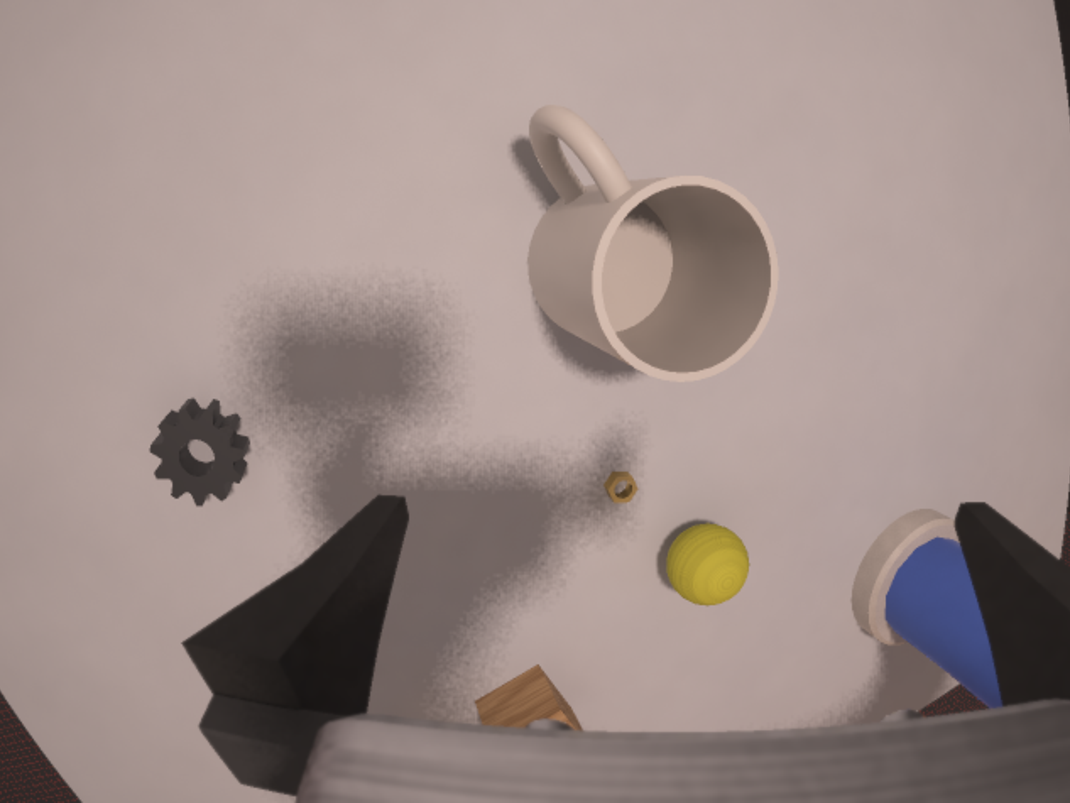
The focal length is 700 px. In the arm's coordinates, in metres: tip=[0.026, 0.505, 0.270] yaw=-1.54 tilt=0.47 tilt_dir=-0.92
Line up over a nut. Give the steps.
Nut: at (626, 491)
Where the gripper would land: (481, 330)
Gap right in the image ≈ 0.064 m
Gap up in the image ≈ -0.078 m
Image right, in the arm's axes = (cos(yaw), sin(yaw)) = (cos(-1.54), sin(-1.54)) = (0.031, -1.000)
Image up, in the arm's axes = (-sin(yaw), cos(yaw)) = (1.000, 0.031)
Move = gap right × image right + gap up × image up = 0.064 × (0.031, -1.000) + (-0.078) × (1.000, 0.031) = (-0.076, -0.066) m
Goal = tip + move = (0.026, 0.505) + (-0.076, -0.066) = (-0.050, 0.439) m
Distance to move = √((-0.076)² + (-0.066)²) = 0.101 m
Lined up already (within 0.02 m)? 0.101 ≥ 0.02, so no
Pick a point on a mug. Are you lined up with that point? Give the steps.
Mug: at (656, 264)
Where the gripper would land: (481, 330)
Gap right in the image ≈ 0.076 m
Gap up in the image ≈ 0.026 m
Image right, in the arm's axes = (cos(yaw), sin(yaw)) = (cos(-1.54), sin(-1.54)) = (0.031, -1.000)
Image up, in the arm's axes = (-sin(yaw), cos(yaw)) = (1.000, 0.031)
Move = gap right × image right + gap up × image up = 0.076 × (0.031, -1.000) + 0.026 × (1.000, 0.031) = (0.028, -0.075) m
Goal = tip + move = (0.026, 0.505) + (0.028, -0.075) = (0.054, 0.430) m
Distance to move = √(0.028² + (-0.075)²) = 0.080 m
Lined up (within 0.02 m)? 0.080 ≥ 0.02, so no
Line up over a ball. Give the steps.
Ball: at (707, 563)
Where the gripper would land: (481, 330)
Gap right in the image ≈ 0.091 m
Gap up in the image ≈ -0.105 m
Image right, in the arm's axes = (cos(yaw), sin(yaw)) = (cos(-1.54), sin(-1.54)) = (0.031, -1.000)
Image up, in the arm's axes = (-sin(yaw), cos(yaw)) = (1.000, 0.031)
Move = gap right × image right + gap up × image up = 0.091 × (0.031, -1.000) + (-0.105) × (1.000, 0.031) = (-0.102, -0.094) m
Goal = tip + move = (0.026, 0.505) + (-0.102, -0.094) = (-0.076, 0.411) m
Distance to move = √((-0.102)² + (-0.094)²) = 0.139 m
Lined up already (within 0.02 m)? 0.139 ≥ 0.02, so no
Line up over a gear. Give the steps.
Gear: at (191, 467)
Where the gripper would land: (481, 330)
Gap right in the image ≈ -0.123 m
Gap up in the image ≈ -0.043 m
Image right, in the arm's axes = (cos(yaw), sin(yaw)) = (cos(-1.54), sin(-1.54)) = (0.031, -1.000)
Image up, in the arm's axes = (-sin(yaw), cos(yaw)) = (1.000, 0.031)
Move = gap right × image right + gap up × image up = -0.123 × (0.031, -1.000) + (-0.043) × (1.000, 0.031) = (-0.047, 0.122) m
Goal = tip + move = (0.026, 0.505) + (-0.047, 0.122) = (-0.021, 0.627) m
Distance to move = √((-0.047)² + 0.122²) = 0.131 m
Lined up already (within 0.02 m)? 0.131 ≥ 0.02, so no
